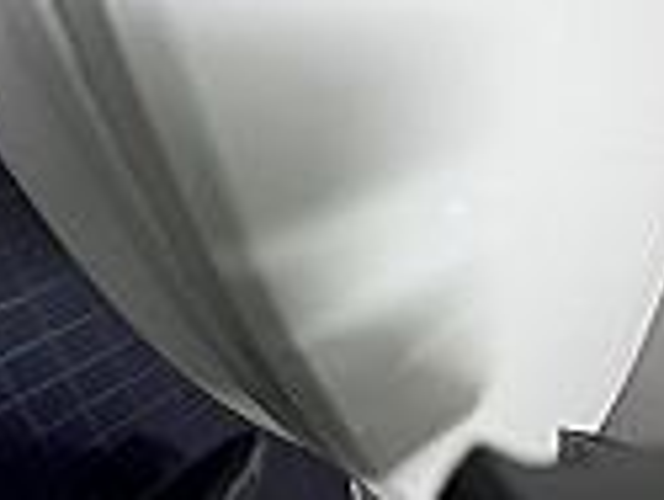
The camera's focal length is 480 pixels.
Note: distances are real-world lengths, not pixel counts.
1. How far is point [45, 396] to point [61, 337]? A rough figure will do. Don't use digits.
Seven centimetres
2. Where along the depth axis is point [130, 406], counting from the camera? A rough figure will do. Don't use digits.
Sixty centimetres
3. which is nearer, point [151, 428] or point [82, 321]
Point [82, 321]
